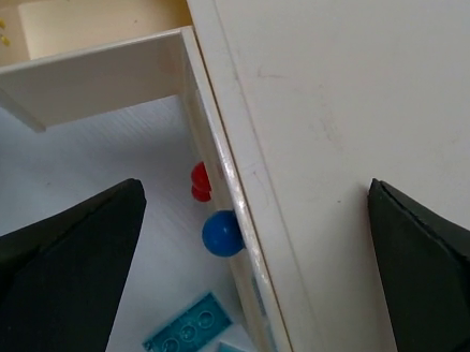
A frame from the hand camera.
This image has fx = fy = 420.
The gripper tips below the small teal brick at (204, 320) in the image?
no
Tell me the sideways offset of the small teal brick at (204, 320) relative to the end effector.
1.9 inches left
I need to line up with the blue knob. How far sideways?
0.6 inches left
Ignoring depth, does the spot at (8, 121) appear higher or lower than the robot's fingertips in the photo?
higher
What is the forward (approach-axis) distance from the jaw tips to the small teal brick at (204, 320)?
0.7 inches
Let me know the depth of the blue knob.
6.6 inches
